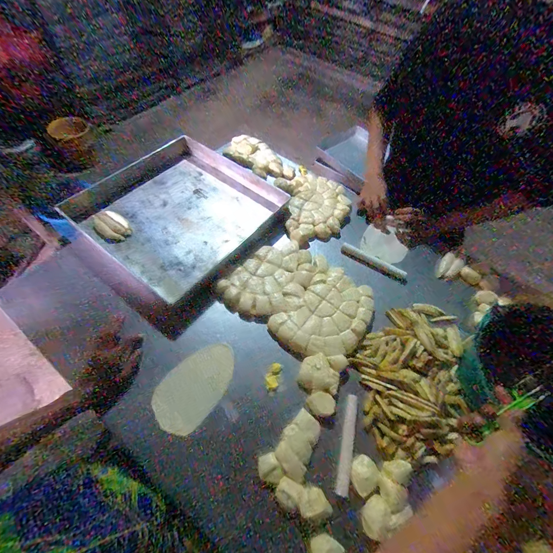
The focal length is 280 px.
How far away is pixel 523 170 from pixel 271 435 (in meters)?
0.847

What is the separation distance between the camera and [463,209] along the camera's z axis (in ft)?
2.473

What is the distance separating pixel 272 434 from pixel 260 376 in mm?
113

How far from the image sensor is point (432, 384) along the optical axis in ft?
1.896

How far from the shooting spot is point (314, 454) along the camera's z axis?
1.686ft

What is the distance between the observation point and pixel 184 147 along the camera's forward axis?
0.901 meters

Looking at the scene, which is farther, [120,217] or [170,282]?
[120,217]

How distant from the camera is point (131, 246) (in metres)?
0.739

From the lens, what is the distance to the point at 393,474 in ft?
1.626

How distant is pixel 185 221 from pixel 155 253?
13.1cm

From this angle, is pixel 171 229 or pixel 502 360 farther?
pixel 171 229

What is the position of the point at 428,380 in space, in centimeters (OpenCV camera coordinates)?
(32.0, 21.9, 58.3)

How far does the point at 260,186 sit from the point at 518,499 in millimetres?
882

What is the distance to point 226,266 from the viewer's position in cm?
67.8

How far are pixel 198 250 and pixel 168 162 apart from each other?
14.48 inches

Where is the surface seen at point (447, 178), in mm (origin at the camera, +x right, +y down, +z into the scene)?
(458, -263, 743)

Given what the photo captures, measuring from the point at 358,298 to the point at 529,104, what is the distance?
580 millimetres

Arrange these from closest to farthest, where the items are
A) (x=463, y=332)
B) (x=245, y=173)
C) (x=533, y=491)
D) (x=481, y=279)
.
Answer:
(x=533, y=491) < (x=463, y=332) < (x=481, y=279) < (x=245, y=173)

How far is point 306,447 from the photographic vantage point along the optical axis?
0.517 m

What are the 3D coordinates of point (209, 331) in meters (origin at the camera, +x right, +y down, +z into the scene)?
(-0.152, 0.124, 0.629)

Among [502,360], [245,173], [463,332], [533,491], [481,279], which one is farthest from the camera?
[245,173]

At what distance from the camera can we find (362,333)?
63.2 cm

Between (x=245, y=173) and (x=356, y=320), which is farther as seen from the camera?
(x=245, y=173)
